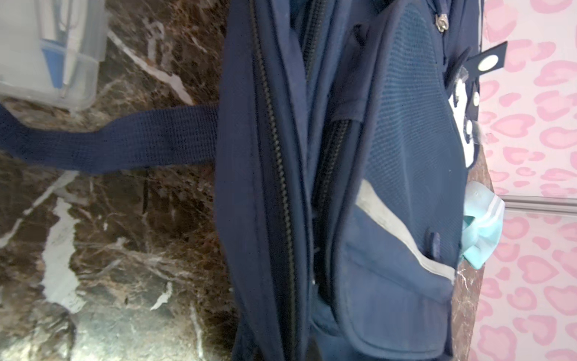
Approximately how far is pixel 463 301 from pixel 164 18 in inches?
27.93

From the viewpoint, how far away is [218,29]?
0.161m

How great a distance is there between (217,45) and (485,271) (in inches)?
35.69

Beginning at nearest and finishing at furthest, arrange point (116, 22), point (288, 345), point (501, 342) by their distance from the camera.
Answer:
1. point (288, 345)
2. point (116, 22)
3. point (501, 342)

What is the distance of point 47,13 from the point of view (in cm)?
10.1

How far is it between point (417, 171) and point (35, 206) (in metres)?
0.207

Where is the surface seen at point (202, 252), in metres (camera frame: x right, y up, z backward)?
(-0.055, -0.043, -0.156)

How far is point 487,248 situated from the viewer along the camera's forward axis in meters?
0.406

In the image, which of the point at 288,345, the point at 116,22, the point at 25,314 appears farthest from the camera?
the point at 116,22

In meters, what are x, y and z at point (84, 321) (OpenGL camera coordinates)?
(-0.099, -0.064, -0.118)

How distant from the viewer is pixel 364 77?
0.109 meters

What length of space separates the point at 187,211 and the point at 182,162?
0.032 metres

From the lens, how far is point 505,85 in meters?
0.522

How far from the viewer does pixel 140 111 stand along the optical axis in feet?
0.406

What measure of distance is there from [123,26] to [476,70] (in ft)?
1.029

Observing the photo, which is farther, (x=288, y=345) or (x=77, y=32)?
(x=77, y=32)

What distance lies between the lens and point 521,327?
62.8cm

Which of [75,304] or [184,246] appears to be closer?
[75,304]

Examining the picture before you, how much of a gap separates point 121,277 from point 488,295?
35.50 inches

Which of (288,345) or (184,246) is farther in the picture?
(184,246)

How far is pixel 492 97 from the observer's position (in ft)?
1.810

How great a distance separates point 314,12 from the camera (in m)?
0.099

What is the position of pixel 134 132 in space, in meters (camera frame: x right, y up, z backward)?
(-0.074, 0.021, -0.119)
